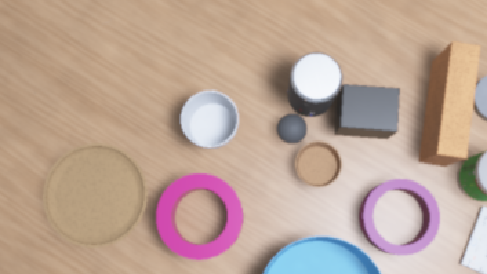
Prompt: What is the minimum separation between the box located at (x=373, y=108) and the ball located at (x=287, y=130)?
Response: about 1.6 inches

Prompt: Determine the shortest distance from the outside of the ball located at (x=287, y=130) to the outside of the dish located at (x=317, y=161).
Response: about 0.3 inches

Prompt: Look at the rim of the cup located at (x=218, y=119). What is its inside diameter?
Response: about 2.9 inches

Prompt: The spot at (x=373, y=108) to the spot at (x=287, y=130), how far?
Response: about 4.7 inches

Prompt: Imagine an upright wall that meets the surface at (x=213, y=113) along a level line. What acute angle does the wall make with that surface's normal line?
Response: about 0°

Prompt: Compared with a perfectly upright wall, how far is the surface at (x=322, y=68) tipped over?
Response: about 90°

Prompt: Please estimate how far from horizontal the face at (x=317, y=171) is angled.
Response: about 0°

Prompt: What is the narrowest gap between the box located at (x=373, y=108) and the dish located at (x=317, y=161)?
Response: about 0.7 inches

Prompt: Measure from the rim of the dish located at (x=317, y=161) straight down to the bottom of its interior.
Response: about 0.9 inches

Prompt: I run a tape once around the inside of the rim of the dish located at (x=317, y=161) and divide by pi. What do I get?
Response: about 2.4 inches

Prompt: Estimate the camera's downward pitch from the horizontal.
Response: about 82°

